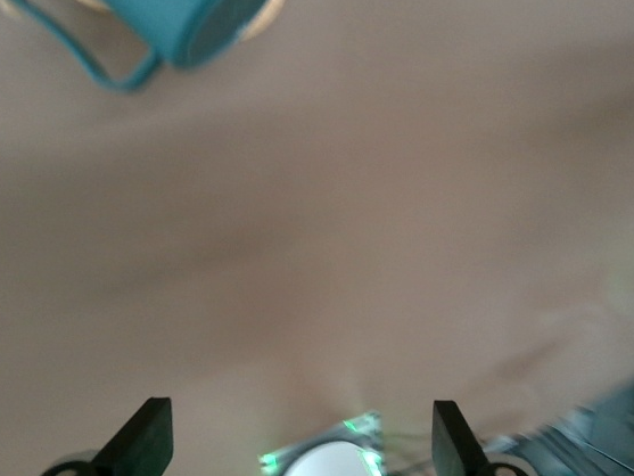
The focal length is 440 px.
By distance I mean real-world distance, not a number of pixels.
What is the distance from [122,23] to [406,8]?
29.0cm

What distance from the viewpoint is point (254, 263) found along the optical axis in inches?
20.85

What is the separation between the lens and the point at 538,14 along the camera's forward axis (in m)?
0.539

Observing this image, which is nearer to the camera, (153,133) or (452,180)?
(153,133)

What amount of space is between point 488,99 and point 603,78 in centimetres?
20.5

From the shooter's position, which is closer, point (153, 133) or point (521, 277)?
point (153, 133)

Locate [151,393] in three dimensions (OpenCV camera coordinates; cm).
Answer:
(-20.3, 19.1, 54.6)

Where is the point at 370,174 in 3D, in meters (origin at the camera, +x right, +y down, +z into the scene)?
(0.066, -0.077, 0.540)

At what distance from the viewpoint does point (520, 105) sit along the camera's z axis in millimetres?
582

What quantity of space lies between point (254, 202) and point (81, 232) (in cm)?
17.7

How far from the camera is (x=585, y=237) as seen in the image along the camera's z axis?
2.408 feet

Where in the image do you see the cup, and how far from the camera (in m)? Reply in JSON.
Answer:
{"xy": [170, 8], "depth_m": 0.246}

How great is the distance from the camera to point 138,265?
48.1 cm

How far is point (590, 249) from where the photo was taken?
2.465ft

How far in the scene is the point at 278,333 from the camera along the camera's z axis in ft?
1.901

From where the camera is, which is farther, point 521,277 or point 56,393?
point 521,277

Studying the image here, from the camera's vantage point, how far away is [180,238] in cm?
48.6

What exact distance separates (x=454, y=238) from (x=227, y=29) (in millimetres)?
444
